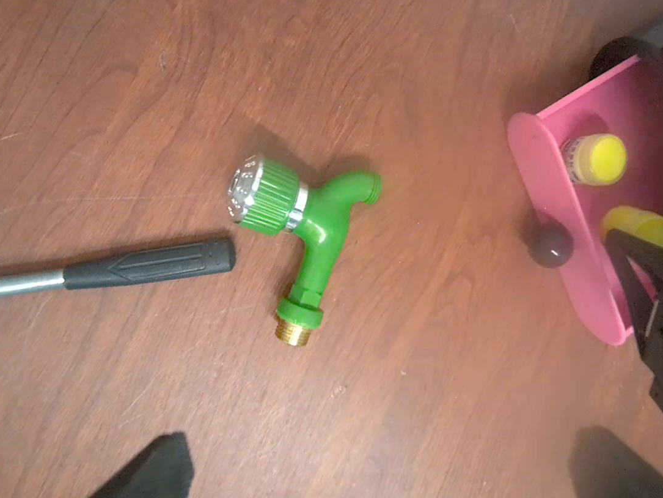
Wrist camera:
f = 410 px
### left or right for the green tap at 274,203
left

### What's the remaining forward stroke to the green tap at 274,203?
approx. 131 mm

